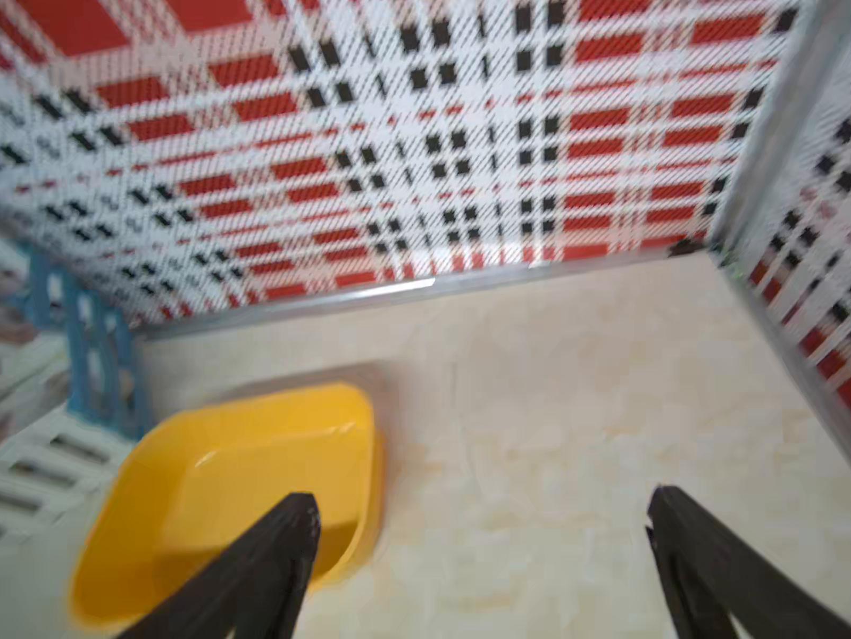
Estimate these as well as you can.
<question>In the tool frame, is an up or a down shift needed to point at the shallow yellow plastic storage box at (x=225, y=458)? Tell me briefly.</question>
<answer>It's down.</answer>
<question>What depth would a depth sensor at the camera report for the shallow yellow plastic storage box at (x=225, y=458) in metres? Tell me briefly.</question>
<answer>It's about 0.40 metres away.</answer>
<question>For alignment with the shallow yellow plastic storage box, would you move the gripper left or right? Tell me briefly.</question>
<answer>Should be left.</answer>
